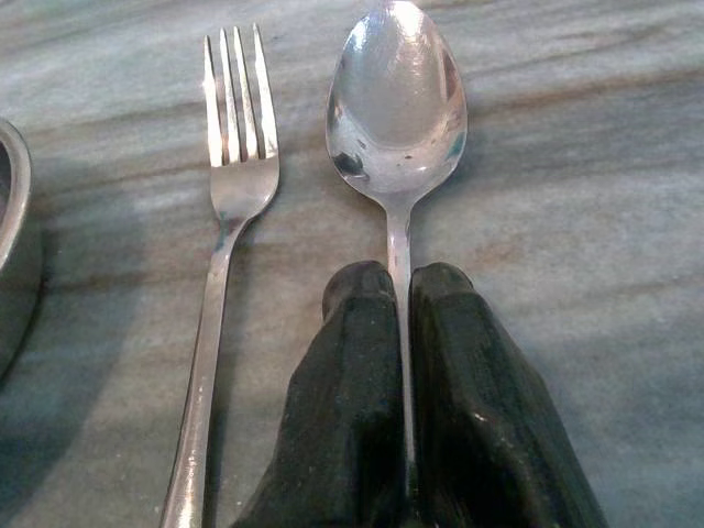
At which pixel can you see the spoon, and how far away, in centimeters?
(x=396, y=99), 11.9 centimetres

